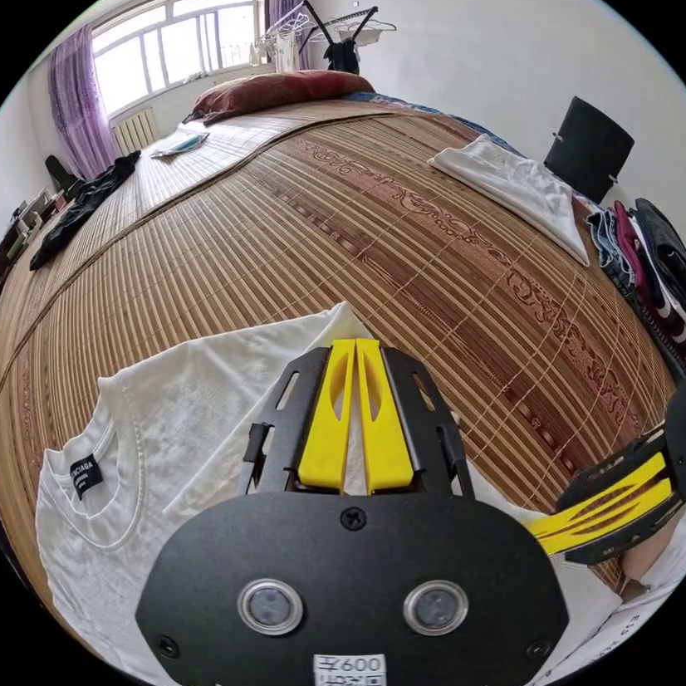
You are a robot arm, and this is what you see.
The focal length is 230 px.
Are the camera and pixel 199,457 separated by more than 0.08 metres?
Answer: Yes.
Give an estimate of the distance between pixel 447,301 and pixel 327,226.
Answer: Around 0.189 metres.
Given pixel 490,301 and pixel 355,195, return the one farther from the camera.
Answer: Pixel 355,195.
From the camera, how far is pixel 327,226?
Answer: Around 0.302 metres.
depth from camera for pixel 303,421
Answer: Around 0.079 metres.
Let me know the depth of pixel 335,462.
Answer: Around 0.067 metres.
How far would I have to move to get from pixel 199,457 to pixel 490,301 in a straight line?
Answer: Around 0.345 metres.
Length of the straight line joining pixel 303,421 and pixel 335,462?
Answer: Around 0.019 metres.
